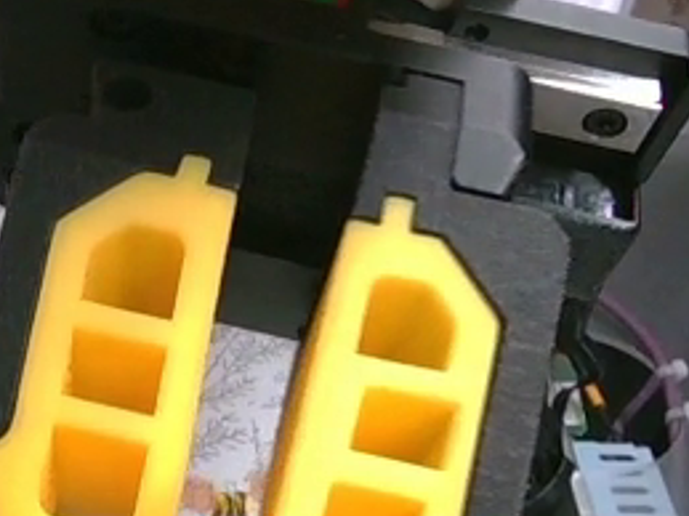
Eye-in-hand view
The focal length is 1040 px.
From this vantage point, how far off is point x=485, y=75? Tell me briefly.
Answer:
The distance from the camera to point x=485, y=75 is 5.2 inches.
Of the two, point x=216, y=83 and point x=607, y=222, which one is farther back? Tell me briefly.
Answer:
In this photo, of point x=216, y=83 and point x=607, y=222, the more distant one is point x=607, y=222.
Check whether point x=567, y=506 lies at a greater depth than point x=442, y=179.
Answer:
yes
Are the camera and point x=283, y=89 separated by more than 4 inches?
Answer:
yes
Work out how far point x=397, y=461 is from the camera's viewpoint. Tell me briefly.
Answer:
Point x=397, y=461 has a depth from the camera of 4.9 inches.
